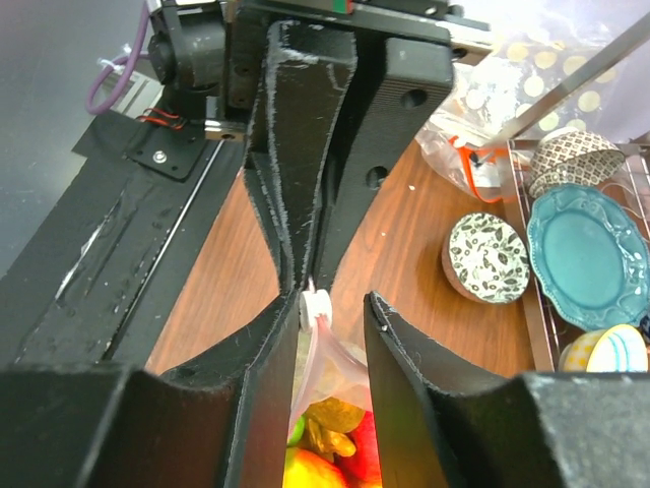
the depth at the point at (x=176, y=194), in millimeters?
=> approx. 440 mm
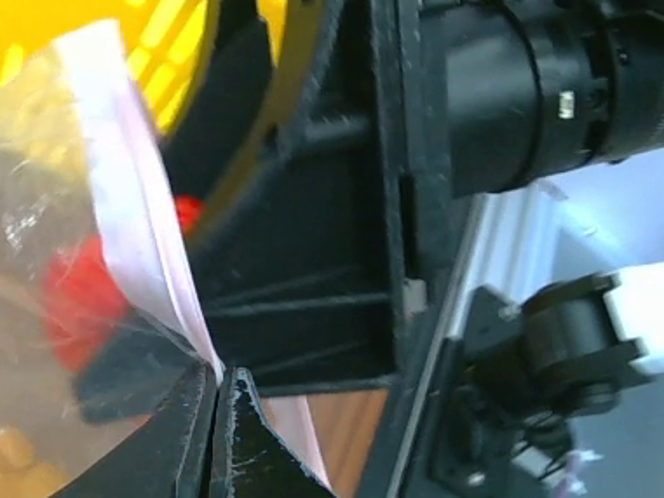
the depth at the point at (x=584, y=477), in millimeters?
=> approx. 592 mm
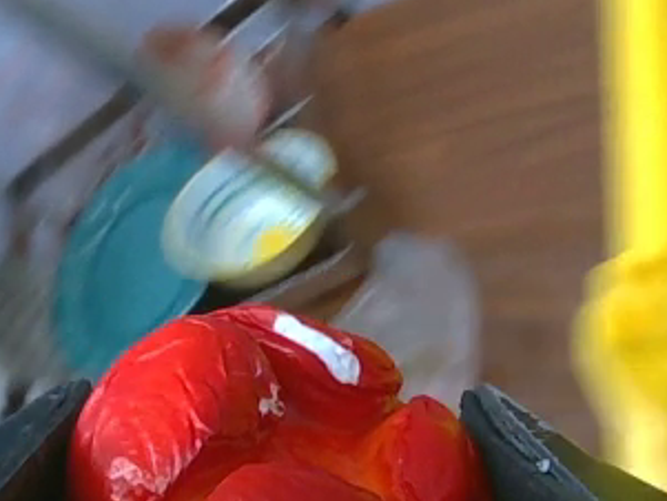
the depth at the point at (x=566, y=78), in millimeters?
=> approx. 563 mm
